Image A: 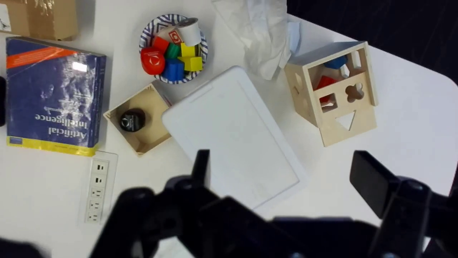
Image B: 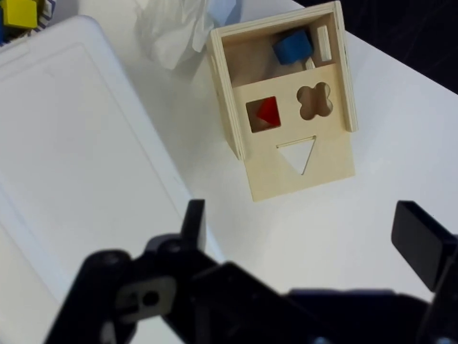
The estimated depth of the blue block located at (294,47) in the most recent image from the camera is 43.7 centimetres.
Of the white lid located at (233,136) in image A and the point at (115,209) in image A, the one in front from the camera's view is the point at (115,209) in image A.
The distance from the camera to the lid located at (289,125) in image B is 39.4 centimetres.
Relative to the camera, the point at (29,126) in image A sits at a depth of 59.7 centimetres.
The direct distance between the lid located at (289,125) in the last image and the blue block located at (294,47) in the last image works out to 11.1 centimetres.
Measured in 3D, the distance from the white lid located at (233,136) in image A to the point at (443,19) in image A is 169.4 centimetres.
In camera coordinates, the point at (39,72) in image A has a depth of 56.7 centimetres.
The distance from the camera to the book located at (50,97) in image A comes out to 58.4 centimetres.
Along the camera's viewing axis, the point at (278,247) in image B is 56.8 centimetres out.
